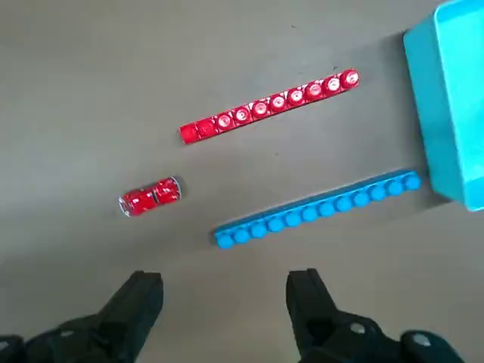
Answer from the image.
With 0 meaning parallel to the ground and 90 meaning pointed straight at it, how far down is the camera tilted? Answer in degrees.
80 deg
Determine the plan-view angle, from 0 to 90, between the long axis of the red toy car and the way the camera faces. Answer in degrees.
74 deg
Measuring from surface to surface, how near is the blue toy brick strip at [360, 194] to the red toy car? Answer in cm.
8.8cm
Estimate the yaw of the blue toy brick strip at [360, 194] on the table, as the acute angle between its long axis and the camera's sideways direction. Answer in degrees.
17 deg
